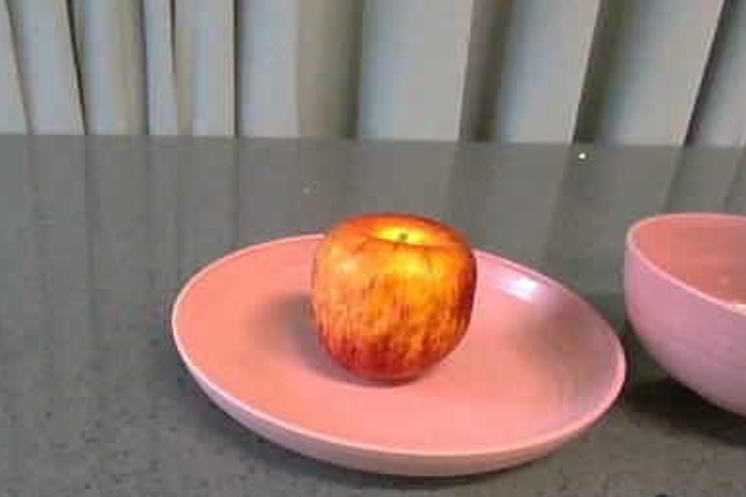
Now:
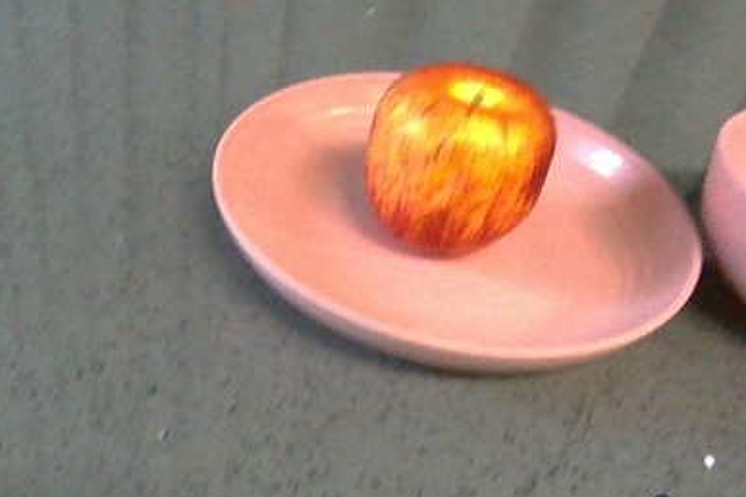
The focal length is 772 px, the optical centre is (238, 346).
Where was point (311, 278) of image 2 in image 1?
[271, 411]
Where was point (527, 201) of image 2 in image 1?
[459, 321]
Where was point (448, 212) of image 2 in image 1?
[389, 337]
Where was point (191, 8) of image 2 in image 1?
[145, 200]
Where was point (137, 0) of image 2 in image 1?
[96, 198]
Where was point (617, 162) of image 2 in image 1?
[539, 288]
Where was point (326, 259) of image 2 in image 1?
[284, 394]
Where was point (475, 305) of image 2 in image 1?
[427, 422]
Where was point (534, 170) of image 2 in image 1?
[461, 293]
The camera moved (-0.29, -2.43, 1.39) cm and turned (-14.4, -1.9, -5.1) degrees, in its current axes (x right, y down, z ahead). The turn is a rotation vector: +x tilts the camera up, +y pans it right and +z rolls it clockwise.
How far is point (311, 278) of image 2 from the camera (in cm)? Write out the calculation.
Same point in image 1: (271, 411)
Lens distortion: small
Without the rotation = (271, 411) rotated by (14.4, 1.9, 5.1) degrees = (300, 220)
Parallax in y = 220 - 278 = -58 px
Pixels from centre = 220 - 346 = -126 px
Depth = (focal length * move down - pixels from centre * move ahead) / parallax = (772 * (-2.43) - (-126) * 1.39) / (-58) = (-1875.96 - (-175.14)) / (-58) = -1700.82 / (-58) = 29.3 cm
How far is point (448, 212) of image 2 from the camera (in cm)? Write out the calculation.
Same point in image 1: (389, 337)
Lens distortion: small
Without the rotation = (389, 337) rotated by (14.4, 1.9, 5.1) degrees = (430, 153)
Parallax in y = 153 - 212 = -59 px
Pixels from centre = 153 - 346 = -193 px
Depth = (focal length * move down - pixels from centre * move ahead) / parallax = (772 * (-2.43) - (-193) * 1.39) / (-59) = (-1875.96 - (-268.27)) / (-59) = -1607.69 / (-59) = 27.2 cm
